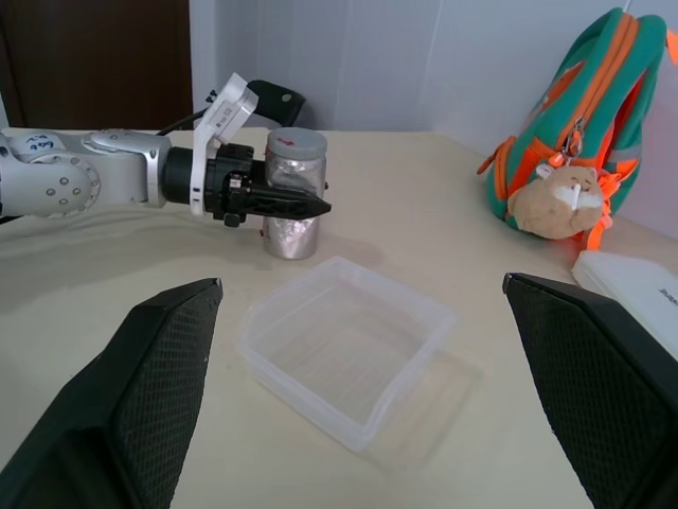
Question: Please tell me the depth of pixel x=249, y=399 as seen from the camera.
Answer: 246 mm

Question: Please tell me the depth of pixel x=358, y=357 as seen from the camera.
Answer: 289 mm

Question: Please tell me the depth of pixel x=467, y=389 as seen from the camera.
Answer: 278 mm

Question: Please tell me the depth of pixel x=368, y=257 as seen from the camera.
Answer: 405 mm

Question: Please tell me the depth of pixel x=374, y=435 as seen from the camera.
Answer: 238 mm

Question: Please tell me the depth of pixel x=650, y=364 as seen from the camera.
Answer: 61 mm

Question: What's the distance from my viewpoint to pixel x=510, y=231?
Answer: 501 mm

